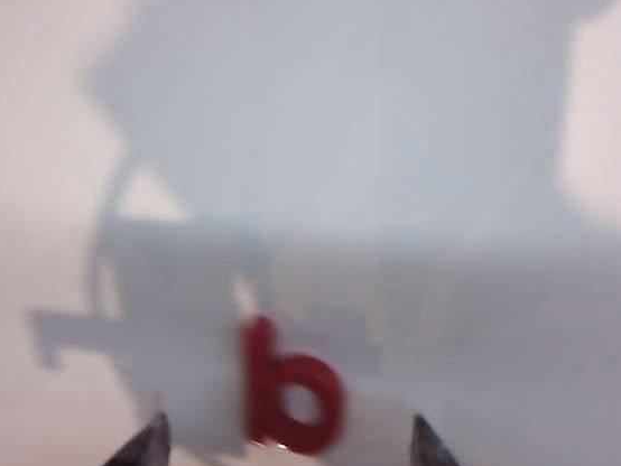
In three-dimensional space, how far apart are the spot at pixel [533, 91] and the spot at pixel [244, 159]? I need it in inches.
The 3D distance between the spot at pixel [533, 91] and the spot at pixel [244, 159] comes to 2.2 inches.
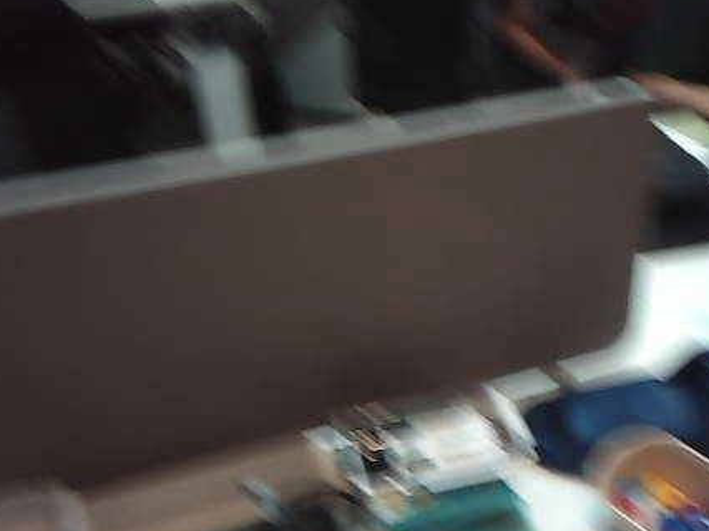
In three-dimensional space, how far apart are the spot at pixel [381, 505] and the spot at pixel [110, 143]? I need it in inches.
The 3D distance between the spot at pixel [381, 505] and the spot at pixel [110, 143] comes to 45.9 inches.
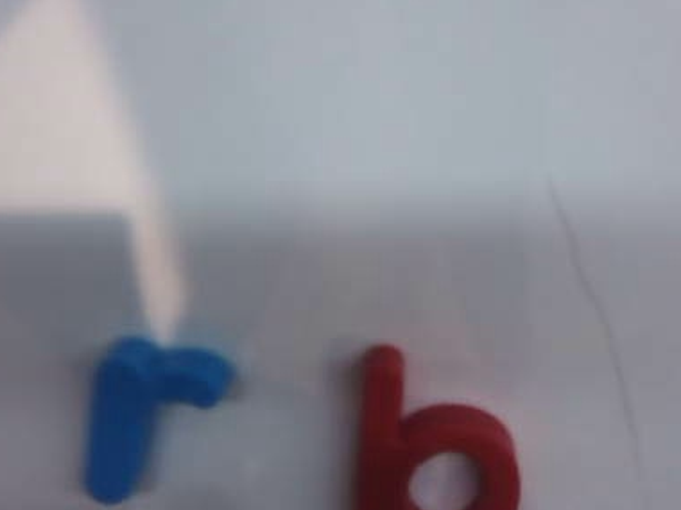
In three-dimensional space, how far apart are the spot at pixel [269, 401] and the spot at pixel [642, 104]? I need it in inches.
The 3D distance between the spot at pixel [269, 401] and the spot at pixel [642, 104] comes to 2.5 inches.
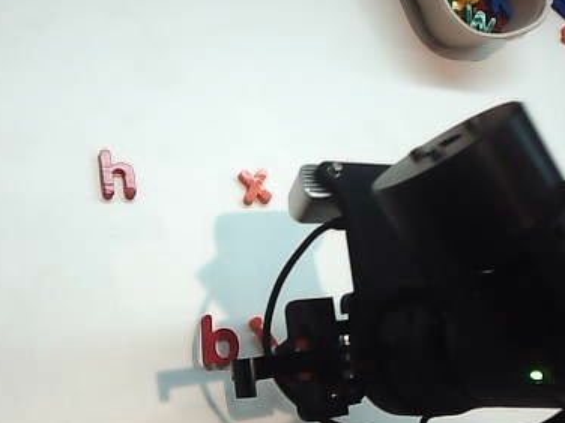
In three-dimensional space, how far apart are the spot at pixel [311, 306] and the spot at pixel [158, 324]? I need it in inches.
The 3D distance between the spot at pixel [311, 306] and the spot at pixel [158, 324] comes to 4.9 inches.
